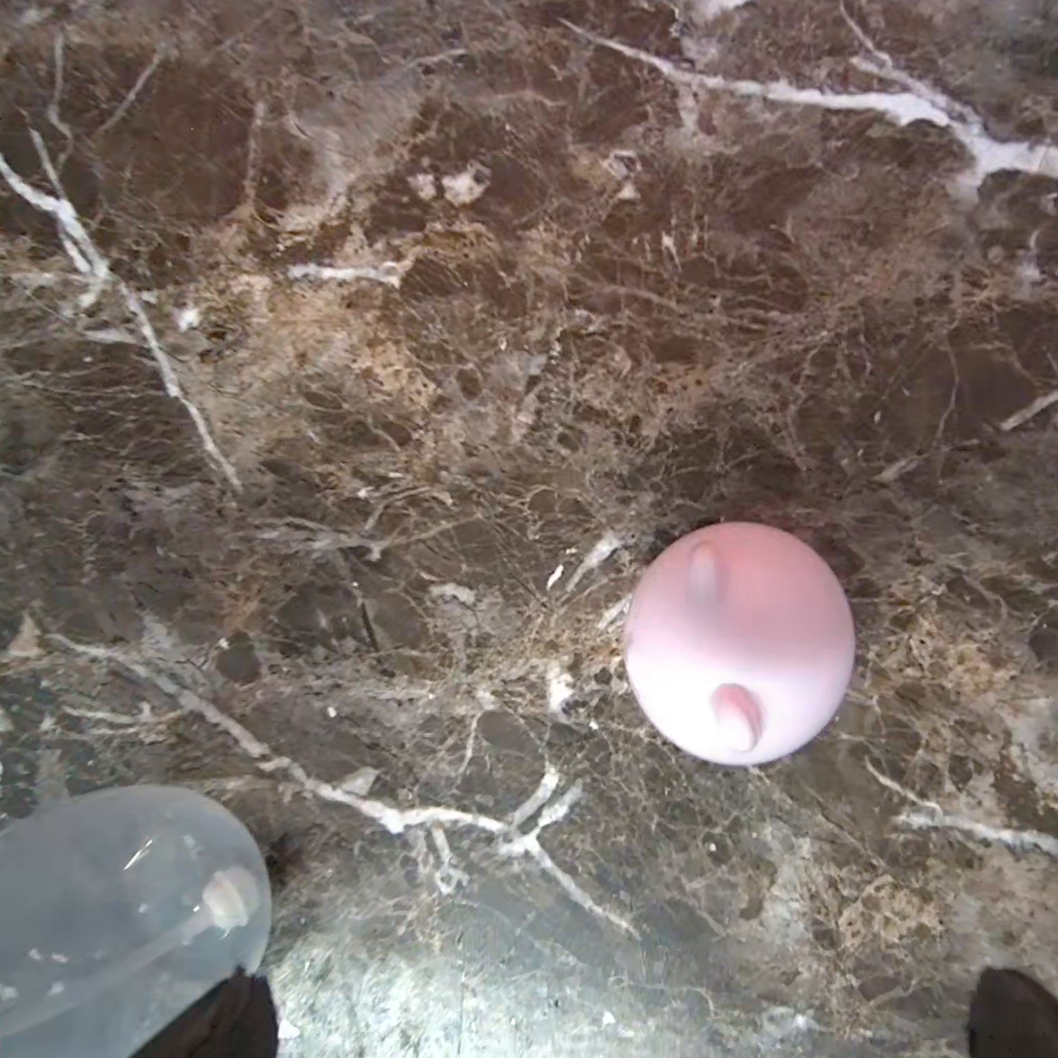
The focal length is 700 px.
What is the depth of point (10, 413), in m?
0.260
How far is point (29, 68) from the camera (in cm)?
26.4
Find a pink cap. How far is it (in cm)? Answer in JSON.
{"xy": [739, 639], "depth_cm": 17.6}
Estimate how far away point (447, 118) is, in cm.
24.3
